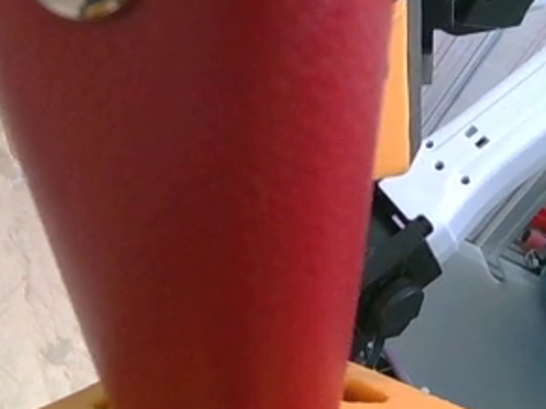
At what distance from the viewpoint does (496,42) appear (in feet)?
2.46

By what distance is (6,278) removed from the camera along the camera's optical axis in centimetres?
47.2

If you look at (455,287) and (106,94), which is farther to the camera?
(455,287)

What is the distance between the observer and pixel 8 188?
1.758 feet

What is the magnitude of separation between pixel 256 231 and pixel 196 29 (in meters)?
0.01

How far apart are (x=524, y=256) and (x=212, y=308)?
3.019 ft

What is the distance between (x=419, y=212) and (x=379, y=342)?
0.295ft

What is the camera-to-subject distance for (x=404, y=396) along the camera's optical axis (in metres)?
0.08

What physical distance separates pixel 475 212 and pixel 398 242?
5.6cm

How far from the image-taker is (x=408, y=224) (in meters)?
0.46

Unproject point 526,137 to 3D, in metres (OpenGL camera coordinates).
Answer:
(0.157, 0.042, -0.462)

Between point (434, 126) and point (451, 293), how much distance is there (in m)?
0.18

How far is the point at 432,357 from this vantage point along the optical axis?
0.65m

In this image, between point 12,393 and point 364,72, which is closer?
point 364,72

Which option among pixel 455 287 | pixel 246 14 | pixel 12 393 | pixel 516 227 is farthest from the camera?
pixel 516 227

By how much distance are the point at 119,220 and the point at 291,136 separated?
0.01 m

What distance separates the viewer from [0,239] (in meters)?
0.49

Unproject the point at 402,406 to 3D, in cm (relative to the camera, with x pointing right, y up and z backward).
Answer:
(1.3, -2.1, -8.0)

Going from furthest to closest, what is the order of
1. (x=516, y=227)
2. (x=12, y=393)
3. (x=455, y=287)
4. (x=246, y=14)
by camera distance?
(x=516, y=227)
(x=455, y=287)
(x=12, y=393)
(x=246, y=14)

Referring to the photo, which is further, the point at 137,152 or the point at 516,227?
the point at 516,227

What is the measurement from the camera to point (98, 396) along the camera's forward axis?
0.08m

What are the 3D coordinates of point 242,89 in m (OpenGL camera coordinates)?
(-0.001, 0.006, -0.035)

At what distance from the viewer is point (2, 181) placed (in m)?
0.54
